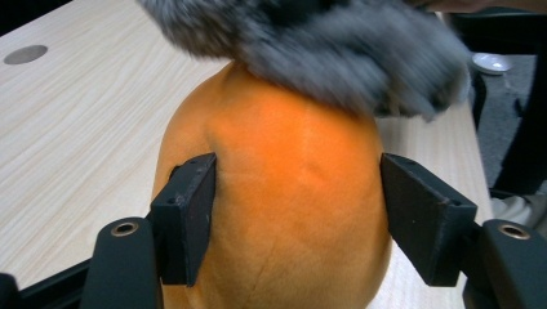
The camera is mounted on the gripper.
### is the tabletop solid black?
no, it's light wood grain

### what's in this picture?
A rounded orange plush item sits between two black gripper fingers over a light wood-grain table, with something grey and furry above it.

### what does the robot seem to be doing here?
It seems to be grasping a soft plush item at a table.

### camera to the round orange plush cushion near 278,206 distance pls
Measure in inches.
Around 3.1 inches.

